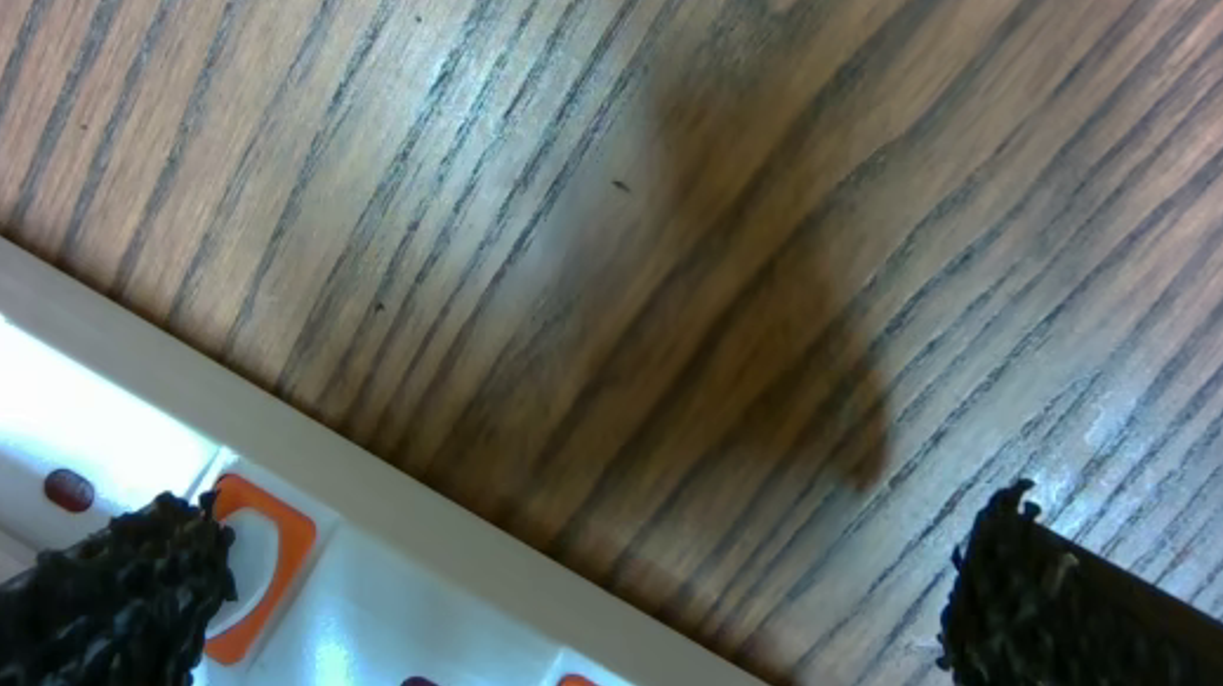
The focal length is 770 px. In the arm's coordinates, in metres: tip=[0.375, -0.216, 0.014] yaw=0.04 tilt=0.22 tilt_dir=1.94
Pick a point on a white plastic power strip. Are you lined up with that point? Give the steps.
White plastic power strip: pixel (418, 597)
Spot straight below the gripper: (608, 456)
Error right in the picture ≈ -0.025 m
Error up in the picture ≈ -0.013 m
Picture right, in the arm's axes = (cos(yaw), sin(yaw)) = (cos(0.04), sin(0.04)) = (0.999, 0.040)
Picture up, in the arm's axes = (-sin(yaw), cos(yaw)) = (-0.040, 0.999)
Move = error right × picture right + error up × picture up = -0.025 × (0.999, 0.040) + (-0.013) × (-0.040, 0.999) = (-0.024, -0.014) m
Goal = tip + move = (0.375, -0.216) + (-0.024, -0.014) = (0.351, -0.230) m
Distance to move = √((-0.024)² + (-0.014)²) = 0.028 m
Lined up (within 0.02 m)? 0.028 ≥ 0.02, so no
